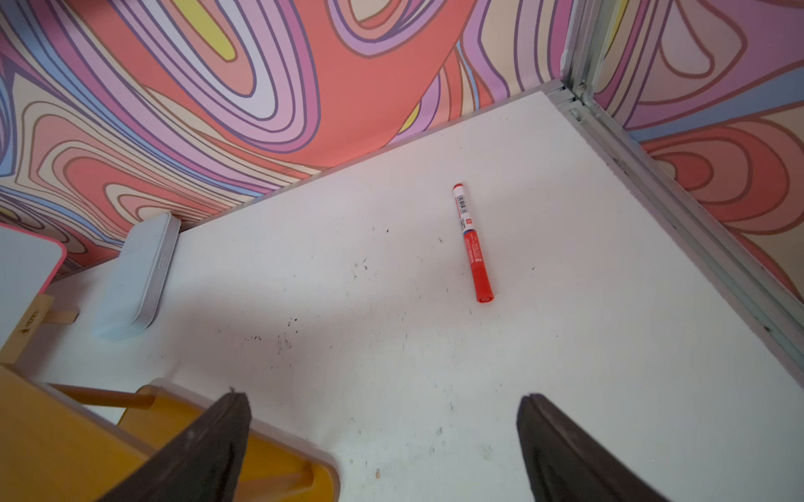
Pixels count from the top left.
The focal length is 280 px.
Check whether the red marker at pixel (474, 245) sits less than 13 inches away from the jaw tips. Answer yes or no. yes
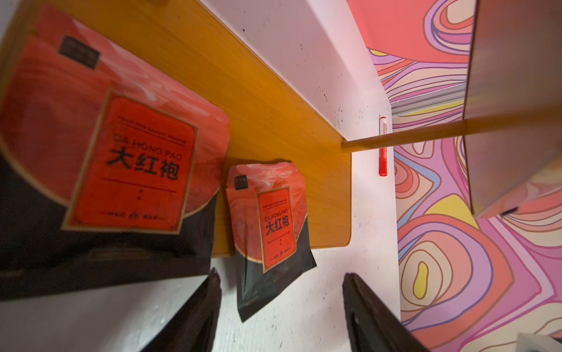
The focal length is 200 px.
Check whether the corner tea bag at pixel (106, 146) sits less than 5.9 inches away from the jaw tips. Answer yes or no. yes
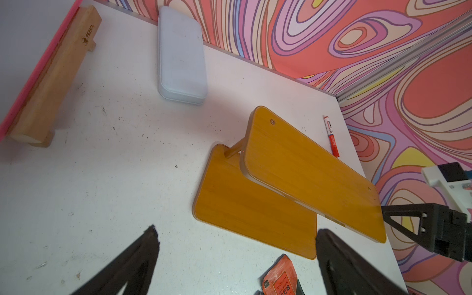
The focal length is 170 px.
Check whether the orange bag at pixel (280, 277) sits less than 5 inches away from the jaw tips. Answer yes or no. no
